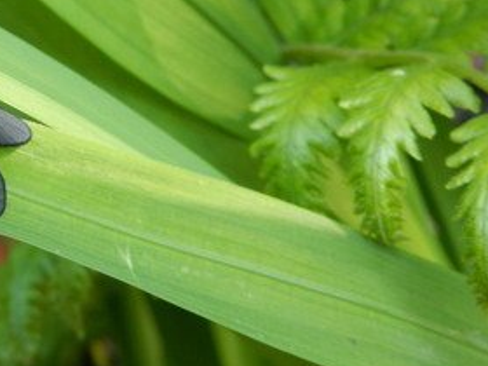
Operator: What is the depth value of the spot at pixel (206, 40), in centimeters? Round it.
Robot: 20 centimeters
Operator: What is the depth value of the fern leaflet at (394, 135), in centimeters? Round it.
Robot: 17 centimeters
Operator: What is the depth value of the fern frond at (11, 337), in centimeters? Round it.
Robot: 21 centimeters
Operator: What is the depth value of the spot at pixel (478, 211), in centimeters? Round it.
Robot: 16 centimeters
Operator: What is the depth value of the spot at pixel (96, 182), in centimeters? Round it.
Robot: 17 centimeters
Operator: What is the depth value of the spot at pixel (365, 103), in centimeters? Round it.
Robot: 18 centimeters
